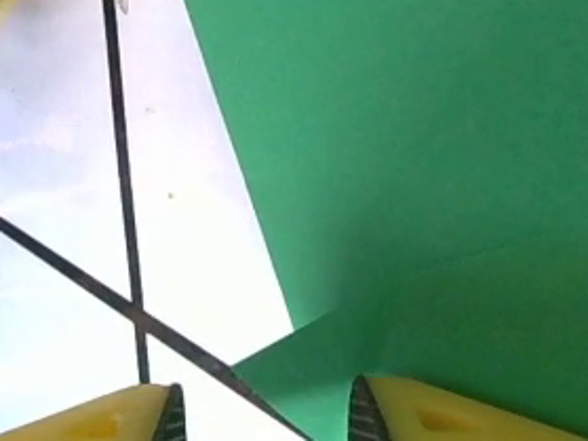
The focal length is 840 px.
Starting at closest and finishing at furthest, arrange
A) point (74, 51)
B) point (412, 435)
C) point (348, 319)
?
1. point (412, 435)
2. point (348, 319)
3. point (74, 51)

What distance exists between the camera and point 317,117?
0.098m

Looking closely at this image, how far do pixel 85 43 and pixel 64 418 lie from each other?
0.074 meters

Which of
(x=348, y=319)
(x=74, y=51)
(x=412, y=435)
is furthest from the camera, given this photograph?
(x=74, y=51)

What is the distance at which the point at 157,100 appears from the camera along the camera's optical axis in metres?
0.123

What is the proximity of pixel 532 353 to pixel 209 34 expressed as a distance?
0.186 ft

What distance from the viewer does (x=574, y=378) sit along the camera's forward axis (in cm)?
8.0

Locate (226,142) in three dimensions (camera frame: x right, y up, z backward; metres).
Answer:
(-0.009, 0.011, -0.113)

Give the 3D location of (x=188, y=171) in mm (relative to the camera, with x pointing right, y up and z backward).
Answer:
(-16, 7, -123)

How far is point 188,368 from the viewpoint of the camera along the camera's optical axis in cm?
13.9

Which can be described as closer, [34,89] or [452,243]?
[452,243]

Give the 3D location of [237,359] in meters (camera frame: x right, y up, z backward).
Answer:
(-0.009, -0.020, -0.126)

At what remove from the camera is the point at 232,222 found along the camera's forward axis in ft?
0.384

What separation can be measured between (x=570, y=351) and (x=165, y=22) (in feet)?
0.229

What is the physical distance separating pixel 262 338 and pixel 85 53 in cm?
5.7

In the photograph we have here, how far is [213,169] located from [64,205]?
54 mm

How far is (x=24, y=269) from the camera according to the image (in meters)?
0.184

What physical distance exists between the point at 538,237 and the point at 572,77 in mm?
16

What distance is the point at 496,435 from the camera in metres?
0.078

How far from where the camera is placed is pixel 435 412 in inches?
3.31

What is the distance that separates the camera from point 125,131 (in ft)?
0.437

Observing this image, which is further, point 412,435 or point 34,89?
point 34,89

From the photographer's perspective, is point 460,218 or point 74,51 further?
point 74,51
